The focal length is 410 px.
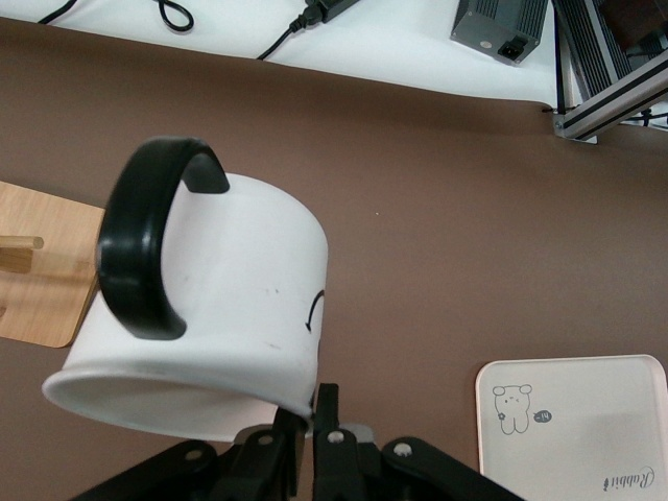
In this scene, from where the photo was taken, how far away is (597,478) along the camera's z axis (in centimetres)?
54.6

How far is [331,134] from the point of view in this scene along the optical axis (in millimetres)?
544

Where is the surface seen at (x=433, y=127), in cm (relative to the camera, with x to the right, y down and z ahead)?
(13.8, -18.2, 57.8)

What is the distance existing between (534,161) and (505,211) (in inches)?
3.87

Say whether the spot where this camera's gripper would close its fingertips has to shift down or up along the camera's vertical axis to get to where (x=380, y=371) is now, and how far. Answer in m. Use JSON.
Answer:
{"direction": "down", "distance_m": 0.084}

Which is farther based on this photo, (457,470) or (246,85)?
(246,85)

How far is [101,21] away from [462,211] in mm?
536

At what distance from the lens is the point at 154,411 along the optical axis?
171 millimetres

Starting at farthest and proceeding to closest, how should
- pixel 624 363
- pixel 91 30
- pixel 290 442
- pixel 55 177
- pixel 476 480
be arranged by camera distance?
pixel 624 363
pixel 91 30
pixel 55 177
pixel 290 442
pixel 476 480

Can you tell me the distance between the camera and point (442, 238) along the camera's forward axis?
0.557 meters

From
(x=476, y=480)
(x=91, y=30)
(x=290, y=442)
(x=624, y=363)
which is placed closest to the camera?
(x=476, y=480)

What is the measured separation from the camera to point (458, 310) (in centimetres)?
54.5

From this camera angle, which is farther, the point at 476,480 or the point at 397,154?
the point at 397,154

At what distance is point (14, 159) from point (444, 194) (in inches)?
20.86

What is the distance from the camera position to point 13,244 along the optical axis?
30.2 centimetres

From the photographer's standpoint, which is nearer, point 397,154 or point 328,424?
point 328,424

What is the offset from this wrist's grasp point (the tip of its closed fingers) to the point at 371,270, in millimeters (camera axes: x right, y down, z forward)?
(54, -41, 363)

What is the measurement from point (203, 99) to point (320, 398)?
474mm

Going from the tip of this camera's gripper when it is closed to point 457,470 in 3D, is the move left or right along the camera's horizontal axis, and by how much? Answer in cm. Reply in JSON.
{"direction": "right", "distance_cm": 4.0}

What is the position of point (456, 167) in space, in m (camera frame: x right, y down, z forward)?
(0.171, -0.125, 0.578)

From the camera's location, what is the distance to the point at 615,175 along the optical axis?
2.091 ft

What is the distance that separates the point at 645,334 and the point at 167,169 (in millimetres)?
726

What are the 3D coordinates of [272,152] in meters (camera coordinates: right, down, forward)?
(-0.083, -0.132, 0.523)

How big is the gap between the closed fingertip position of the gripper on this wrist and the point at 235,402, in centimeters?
3.9

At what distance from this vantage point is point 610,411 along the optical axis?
567mm

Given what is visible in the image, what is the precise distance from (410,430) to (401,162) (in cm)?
35.3

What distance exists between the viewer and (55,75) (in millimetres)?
479
